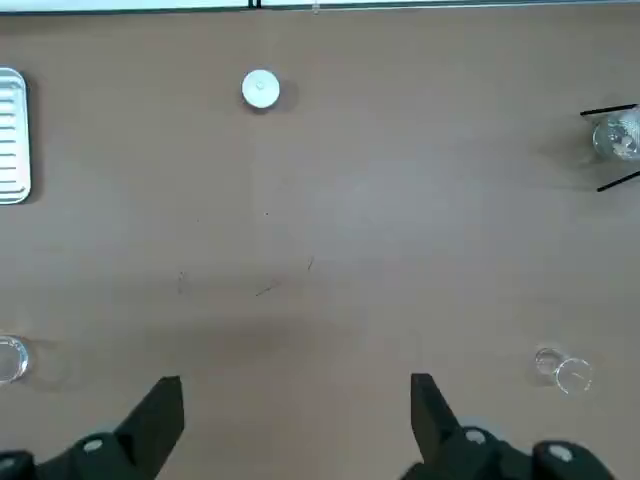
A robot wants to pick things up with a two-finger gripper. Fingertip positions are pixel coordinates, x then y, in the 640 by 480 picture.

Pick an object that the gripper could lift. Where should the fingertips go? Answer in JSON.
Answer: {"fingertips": [[241, 105], [285, 85]]}

